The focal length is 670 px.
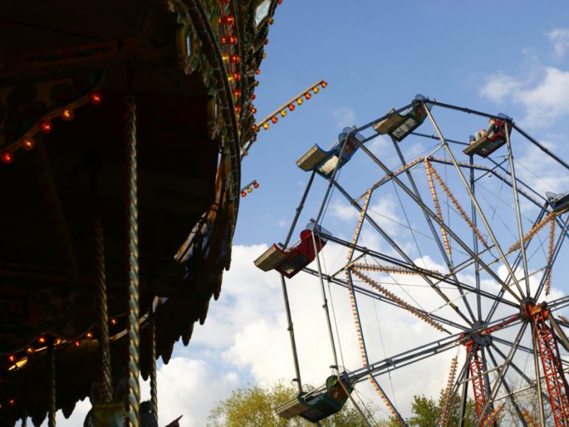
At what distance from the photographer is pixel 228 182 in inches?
265

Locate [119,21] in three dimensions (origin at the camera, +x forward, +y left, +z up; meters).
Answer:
(4.97, 1.21, 1.42)

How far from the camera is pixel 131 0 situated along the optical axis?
4742 mm

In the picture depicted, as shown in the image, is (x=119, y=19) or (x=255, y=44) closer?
(x=119, y=19)

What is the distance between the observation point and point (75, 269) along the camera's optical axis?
27.1ft

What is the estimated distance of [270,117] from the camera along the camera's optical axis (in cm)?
958

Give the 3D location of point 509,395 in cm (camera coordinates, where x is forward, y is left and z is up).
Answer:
(1554, -518, -420)

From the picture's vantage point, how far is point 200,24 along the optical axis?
4.85 m

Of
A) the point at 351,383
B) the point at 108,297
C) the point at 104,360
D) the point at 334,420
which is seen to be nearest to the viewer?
the point at 104,360

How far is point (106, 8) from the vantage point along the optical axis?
491 centimetres

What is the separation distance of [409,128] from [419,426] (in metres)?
15.3

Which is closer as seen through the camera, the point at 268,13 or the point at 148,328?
the point at 268,13

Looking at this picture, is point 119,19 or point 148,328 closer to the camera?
point 119,19

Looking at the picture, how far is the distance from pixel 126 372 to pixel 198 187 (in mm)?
2295

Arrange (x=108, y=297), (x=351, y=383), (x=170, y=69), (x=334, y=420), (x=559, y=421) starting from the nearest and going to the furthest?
(x=170, y=69) → (x=108, y=297) → (x=559, y=421) → (x=351, y=383) → (x=334, y=420)

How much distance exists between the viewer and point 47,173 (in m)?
6.70

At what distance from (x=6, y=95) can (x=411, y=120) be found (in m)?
15.0

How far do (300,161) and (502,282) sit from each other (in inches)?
258

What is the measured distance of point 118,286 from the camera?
8672 mm

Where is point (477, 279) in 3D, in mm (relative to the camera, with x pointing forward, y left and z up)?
(18969, -5419, -1864)

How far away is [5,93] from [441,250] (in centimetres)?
1603

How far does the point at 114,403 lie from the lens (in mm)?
4133

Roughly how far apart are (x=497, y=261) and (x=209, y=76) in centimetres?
1476
